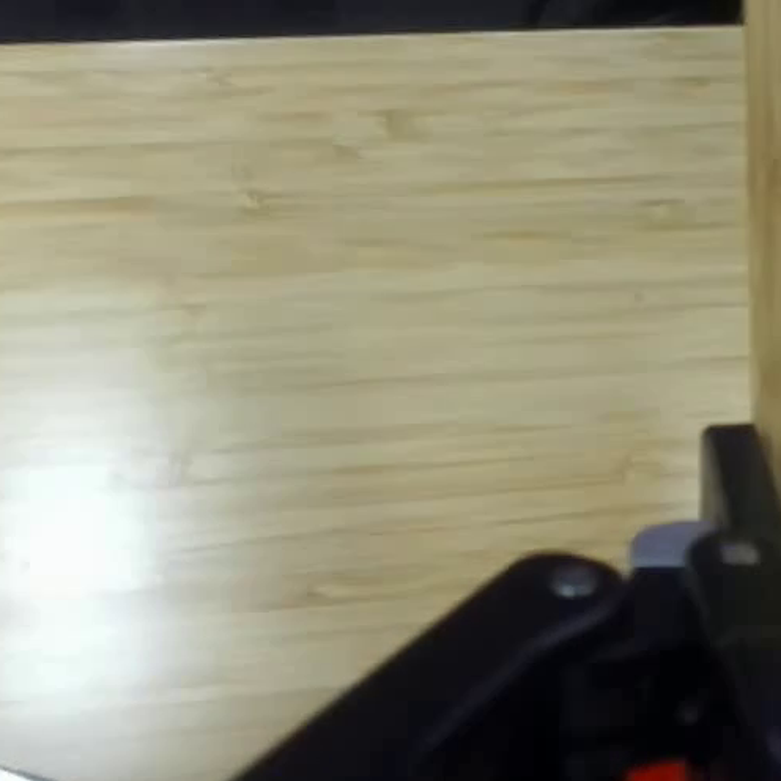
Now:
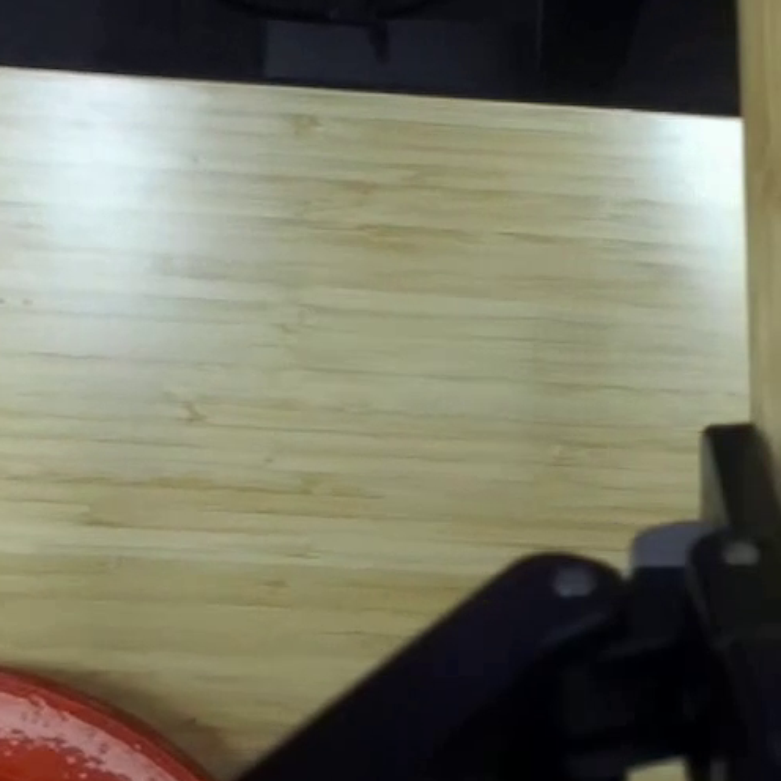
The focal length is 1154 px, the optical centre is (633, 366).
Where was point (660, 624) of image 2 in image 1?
on the gripper
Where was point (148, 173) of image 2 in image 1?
out of view
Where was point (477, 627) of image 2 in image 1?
on the gripper
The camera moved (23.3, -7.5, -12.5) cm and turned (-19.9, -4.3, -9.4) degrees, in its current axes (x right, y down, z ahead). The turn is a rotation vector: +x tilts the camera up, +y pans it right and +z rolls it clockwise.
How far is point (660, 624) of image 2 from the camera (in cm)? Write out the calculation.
In image 1: it moves with the camera, so can't triangulate
Depth: about 12.2 cm
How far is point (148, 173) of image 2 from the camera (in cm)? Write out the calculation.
In image 1: out of view, so can't triangulate
Depth: about 36.7 cm
